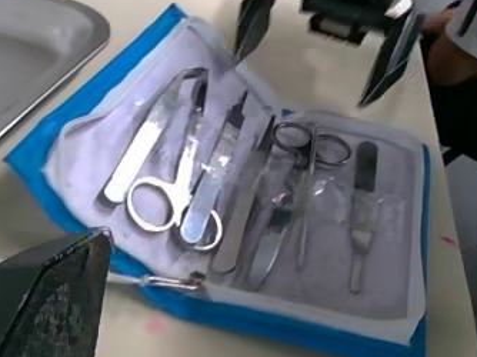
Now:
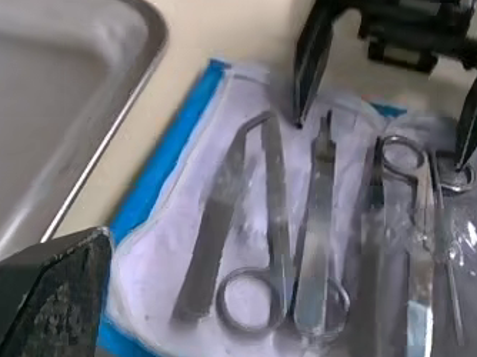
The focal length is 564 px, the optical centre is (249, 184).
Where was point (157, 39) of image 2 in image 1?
[101, 38]
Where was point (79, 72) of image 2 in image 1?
[32, 57]
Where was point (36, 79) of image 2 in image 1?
out of view
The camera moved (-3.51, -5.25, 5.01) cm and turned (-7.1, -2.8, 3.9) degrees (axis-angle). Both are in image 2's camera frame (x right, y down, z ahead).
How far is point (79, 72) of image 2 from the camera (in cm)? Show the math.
In image 1: (32, 57)
Lens distortion: small
With the camera's turn undone = (32, 57) rotated by (7.1, 2.8, -3.9) degrees = (46, -1)
Disparity in y = -1 - 72 = -73 px
Pixels from centre = -1 - 184 = -185 px
Depth = (focal length × move down - pixels from centre × move ahead) / disparity = (564 × (-5.25) - (-185) × 5.01) / (-73) = (-2961 - (-926.85)) / (-73) = -2034.15 / (-73) = 27.9 cm
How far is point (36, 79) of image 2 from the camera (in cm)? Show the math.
In image 1: out of view, so can't triangulate
Depth ≈ 27.2 cm
